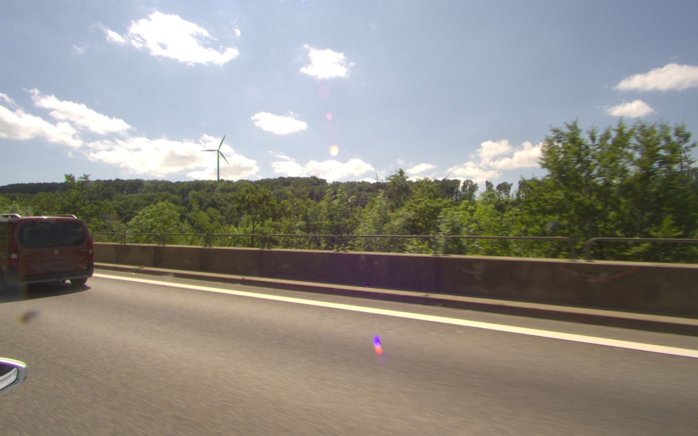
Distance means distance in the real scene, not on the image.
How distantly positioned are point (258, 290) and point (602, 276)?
22.3 feet

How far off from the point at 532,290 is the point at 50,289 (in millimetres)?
10789

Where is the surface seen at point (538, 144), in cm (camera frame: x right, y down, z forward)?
(688, -256, 1325)

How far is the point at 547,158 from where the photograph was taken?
42.1 feet

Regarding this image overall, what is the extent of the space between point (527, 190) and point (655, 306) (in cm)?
768

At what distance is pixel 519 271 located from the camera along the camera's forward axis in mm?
6627

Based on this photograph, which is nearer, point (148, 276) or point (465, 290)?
point (465, 290)

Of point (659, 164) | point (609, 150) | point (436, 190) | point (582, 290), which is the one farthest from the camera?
point (436, 190)

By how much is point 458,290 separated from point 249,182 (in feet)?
49.7

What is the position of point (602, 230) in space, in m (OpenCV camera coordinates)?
(8.39, 0.41, 12.01)

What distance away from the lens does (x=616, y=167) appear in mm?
10607

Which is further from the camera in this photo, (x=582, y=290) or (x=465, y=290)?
(x=465, y=290)

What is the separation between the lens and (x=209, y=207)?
29126 mm

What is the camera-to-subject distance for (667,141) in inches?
428

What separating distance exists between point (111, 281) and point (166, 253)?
246 centimetres

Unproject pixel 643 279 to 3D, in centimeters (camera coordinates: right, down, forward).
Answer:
(462, 93, 569)

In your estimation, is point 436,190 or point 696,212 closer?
point 696,212

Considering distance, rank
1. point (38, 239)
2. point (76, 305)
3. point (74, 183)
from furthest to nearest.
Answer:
1. point (74, 183)
2. point (38, 239)
3. point (76, 305)

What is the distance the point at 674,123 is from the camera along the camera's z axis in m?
10.9

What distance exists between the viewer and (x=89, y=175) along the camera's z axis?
37.4 m

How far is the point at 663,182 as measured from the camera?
11740 mm

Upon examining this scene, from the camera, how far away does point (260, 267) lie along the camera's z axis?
1003 cm

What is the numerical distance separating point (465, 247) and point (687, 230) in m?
6.24
